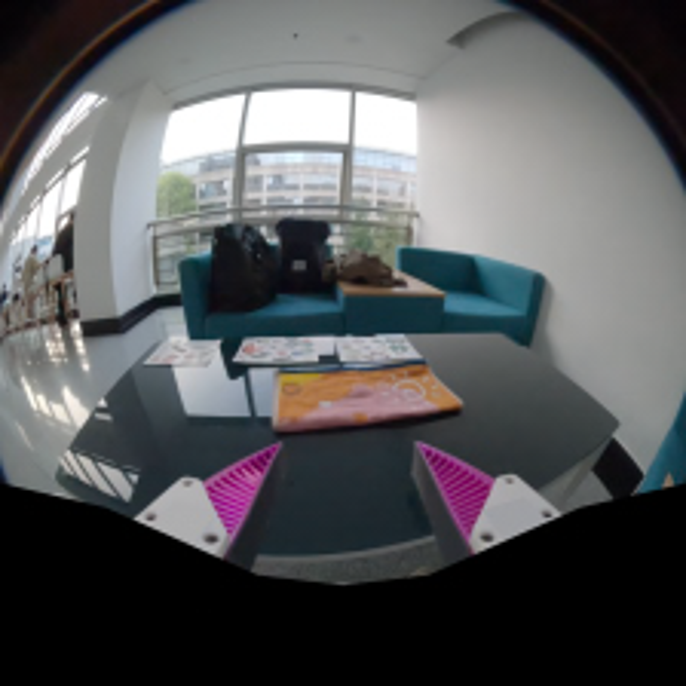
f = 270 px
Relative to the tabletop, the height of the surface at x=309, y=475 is 0.0 centimetres.
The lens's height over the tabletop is 29.7 centimetres.
